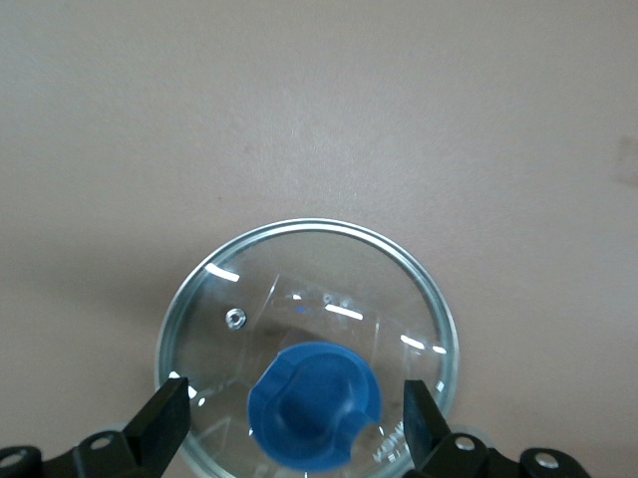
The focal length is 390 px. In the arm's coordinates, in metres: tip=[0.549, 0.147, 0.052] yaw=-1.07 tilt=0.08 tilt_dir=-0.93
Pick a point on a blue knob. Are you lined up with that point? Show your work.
Blue knob: at (315, 397)
Where the gripper would land: (297, 378)
Gap right in the picture ≈ 0.008 m
Gap up in the picture ≈ -0.009 m
Picture right, in the arm's axes = (cos(yaw), sin(yaw)) = (cos(-1.07), sin(-1.07)) = (0.480, -0.877)
Picture up, in the arm's axes = (-sin(yaw), cos(yaw)) = (0.877, 0.480)
Move = gap right × picture right + gap up × picture up = 0.008 × (0.480, -0.877) + (-0.009) × (0.877, 0.480) = (-0.004, -0.011) m
New position = tip + move = (0.549, 0.147) + (-0.004, -0.011) = (0.545, 0.136) m
Distance to move = √((-0.004)² + (-0.011)²) = 0.012 m
Lined up (within 0.02 m)? 0.012 < 0.02, so yes
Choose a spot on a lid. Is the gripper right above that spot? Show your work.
Lid: at (297, 284)
Where the gripper would land: (297, 378)
Gap right in the picture ≈ 0.002 m
Gap up in the picture ≈ 0.034 m
Picture right, in the arm's axes = (cos(yaw), sin(yaw)) = (cos(-1.07), sin(-1.07)) = (0.480, -0.877)
Picture up, in the arm's axes = (-sin(yaw), cos(yaw)) = (0.877, 0.480)
Move = gap right × picture right + gap up × picture up = 0.002 × (0.480, -0.877) + 0.034 × (0.877, 0.480) = (0.031, 0.015) m
New position = tip + move = (0.549, 0.147) + (0.031, 0.015) = (0.580, 0.162) m
Distance to move = √(0.031² + 0.015²) = 0.034 m
Lined up (within 0.02 m)? 0.034 ≥ 0.02, so no
